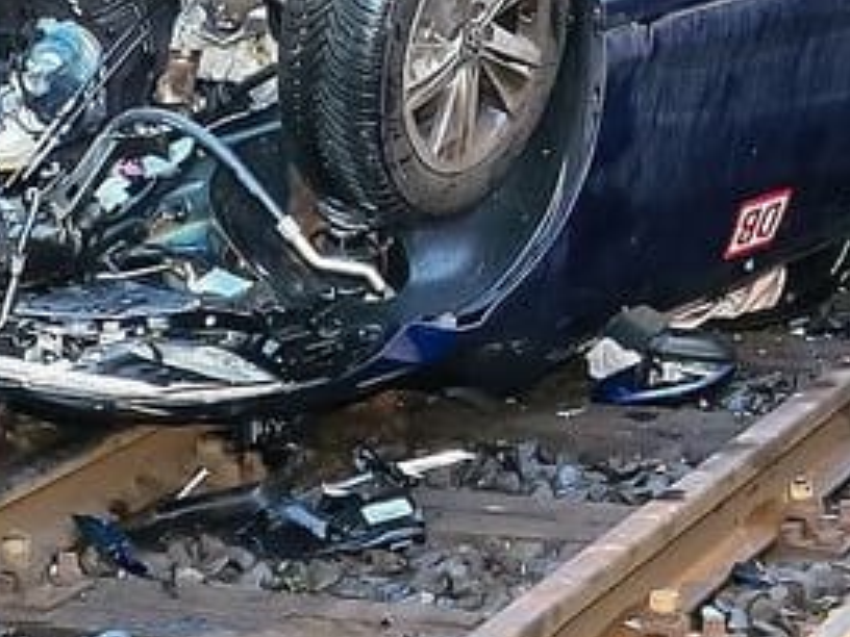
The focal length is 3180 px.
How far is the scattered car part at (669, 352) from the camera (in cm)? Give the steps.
Edge pixels: (585, 360), (734, 352)
True size ~ 31.5 cm
Size in the image = sqrt((734 - 585)**2 + (360 - 352)**2) = 149 px
Distance from the camera = focal length * true size / size in the image = 3180 * 31.5 / 149 = 672.3 cm
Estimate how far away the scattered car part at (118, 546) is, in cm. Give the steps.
Edge pixels: (76, 515), (152, 576)
True size ~ 17.2 cm
Size in the image = sqrt((152 - 76)**2 + (576 - 515)**2) = 97 px
Distance from the camera = focal length * true size / size in the image = 3180 * 17.2 / 97 = 563.9 cm
